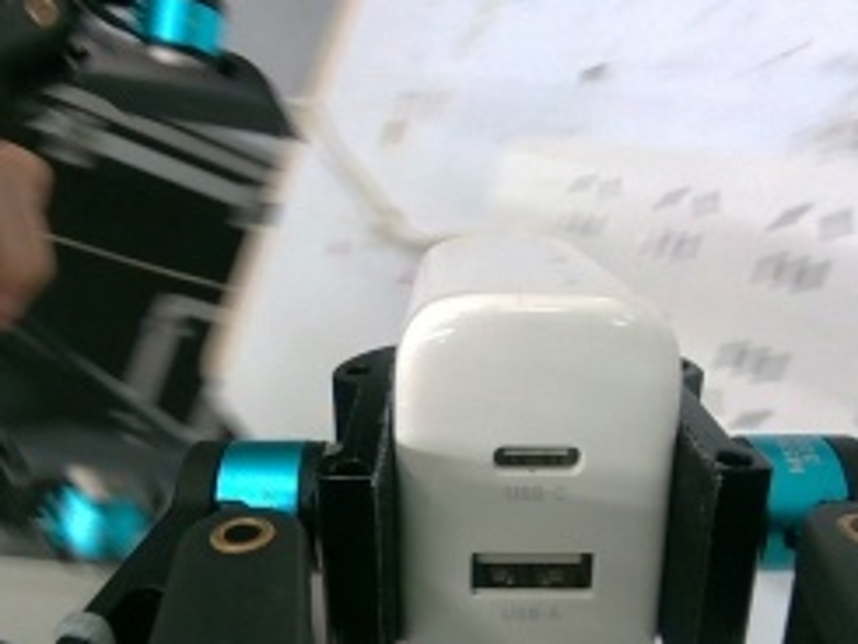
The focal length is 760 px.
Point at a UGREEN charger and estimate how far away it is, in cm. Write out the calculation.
Pixel: (537, 358)
Edge pixels: (400, 477), (667, 477)
Apparent size = 667 - 400 = 267 px
Physical size ≈ 3.0 cm
Distance from the camera = focal length · physical size / apparent size = 760 · 3.0 / 267 = 8.5 cm
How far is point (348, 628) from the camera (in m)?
0.082
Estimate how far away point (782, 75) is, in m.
0.247
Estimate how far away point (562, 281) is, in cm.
8.6
